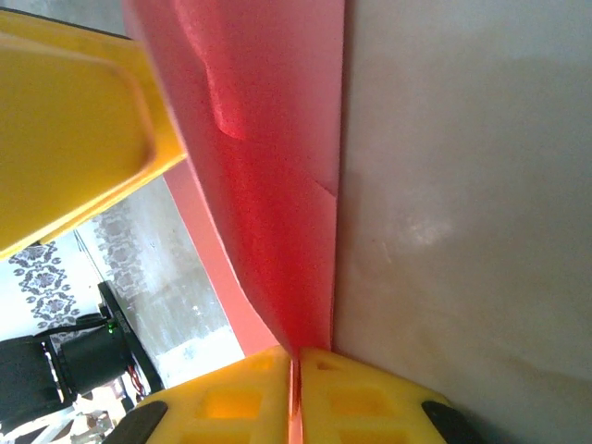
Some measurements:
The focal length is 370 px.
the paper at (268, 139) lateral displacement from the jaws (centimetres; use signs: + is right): -0.6
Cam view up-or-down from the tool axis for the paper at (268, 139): up
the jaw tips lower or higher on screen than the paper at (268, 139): lower
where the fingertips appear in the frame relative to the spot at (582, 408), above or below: above
